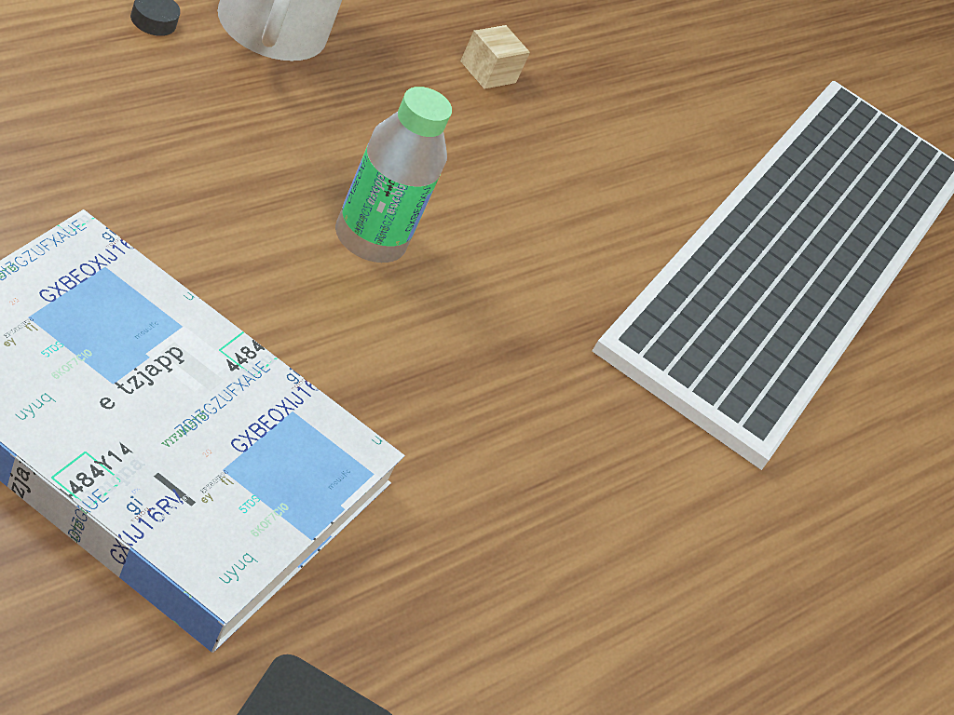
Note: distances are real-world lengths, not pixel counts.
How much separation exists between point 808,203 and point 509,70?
0.783 ft

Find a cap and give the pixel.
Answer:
[156,16]

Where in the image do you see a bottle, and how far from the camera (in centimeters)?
(396, 178), 108.3 centimeters

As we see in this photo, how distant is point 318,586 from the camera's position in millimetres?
946

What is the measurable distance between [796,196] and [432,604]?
1.643 ft

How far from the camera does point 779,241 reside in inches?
49.94

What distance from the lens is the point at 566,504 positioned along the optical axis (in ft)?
3.441

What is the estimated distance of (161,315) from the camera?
1.002m

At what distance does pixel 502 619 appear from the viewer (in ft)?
3.196

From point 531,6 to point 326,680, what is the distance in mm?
668

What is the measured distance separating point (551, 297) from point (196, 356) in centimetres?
27.3

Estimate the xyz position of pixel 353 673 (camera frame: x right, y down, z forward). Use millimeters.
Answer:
(-63, 161, 917)

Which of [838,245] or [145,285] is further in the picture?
[838,245]

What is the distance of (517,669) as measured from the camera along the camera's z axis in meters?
0.955

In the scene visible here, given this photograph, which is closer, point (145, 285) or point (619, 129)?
point (145, 285)

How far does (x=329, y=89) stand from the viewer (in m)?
1.234

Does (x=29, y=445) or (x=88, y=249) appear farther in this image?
(x=88, y=249)

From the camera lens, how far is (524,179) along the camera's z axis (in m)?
1.243

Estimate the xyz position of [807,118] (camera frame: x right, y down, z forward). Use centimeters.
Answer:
(25.6, -18.5, 139.6)
